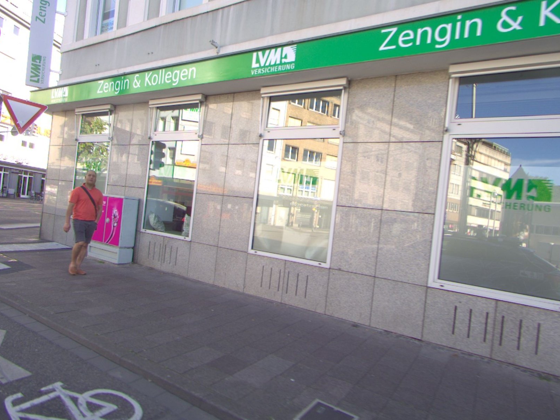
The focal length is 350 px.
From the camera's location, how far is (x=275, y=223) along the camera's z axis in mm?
5855

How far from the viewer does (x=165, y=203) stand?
7.61m

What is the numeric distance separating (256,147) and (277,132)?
1.46ft

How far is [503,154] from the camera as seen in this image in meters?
7.41

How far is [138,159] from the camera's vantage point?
737 centimetres

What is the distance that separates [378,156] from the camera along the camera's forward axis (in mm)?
4606

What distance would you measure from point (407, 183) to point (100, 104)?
22.9 feet

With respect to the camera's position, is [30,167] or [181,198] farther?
[30,167]

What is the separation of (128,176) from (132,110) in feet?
4.49

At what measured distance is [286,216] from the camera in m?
5.45

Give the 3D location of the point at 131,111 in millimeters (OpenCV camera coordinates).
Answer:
(-3182, -2032, 7594)

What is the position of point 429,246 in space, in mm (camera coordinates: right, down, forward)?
(1842, 431, 4200)

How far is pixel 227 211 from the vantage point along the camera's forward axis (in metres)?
5.94

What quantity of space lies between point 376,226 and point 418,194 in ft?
2.16

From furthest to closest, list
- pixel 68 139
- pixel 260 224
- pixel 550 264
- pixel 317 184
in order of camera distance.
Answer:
pixel 68 139 > pixel 260 224 > pixel 317 184 > pixel 550 264

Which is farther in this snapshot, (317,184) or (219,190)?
(219,190)

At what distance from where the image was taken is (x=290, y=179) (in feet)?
17.5

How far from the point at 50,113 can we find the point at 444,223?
33.9ft

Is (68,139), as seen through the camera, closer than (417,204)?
No

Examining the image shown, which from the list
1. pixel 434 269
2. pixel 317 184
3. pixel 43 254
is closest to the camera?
pixel 434 269

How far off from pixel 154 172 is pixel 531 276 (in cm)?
666

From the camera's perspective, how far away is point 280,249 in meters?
5.51

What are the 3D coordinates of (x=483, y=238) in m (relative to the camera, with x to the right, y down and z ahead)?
(2.37, 0.32, 3.93)
